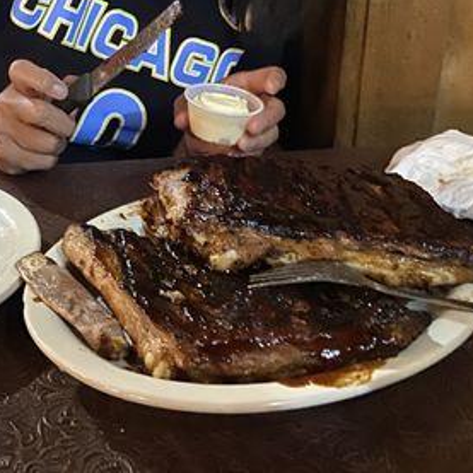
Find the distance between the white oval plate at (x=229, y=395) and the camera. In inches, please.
Around 37.5 inches.
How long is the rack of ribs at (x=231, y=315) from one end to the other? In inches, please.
It's about 8.6 inches long.
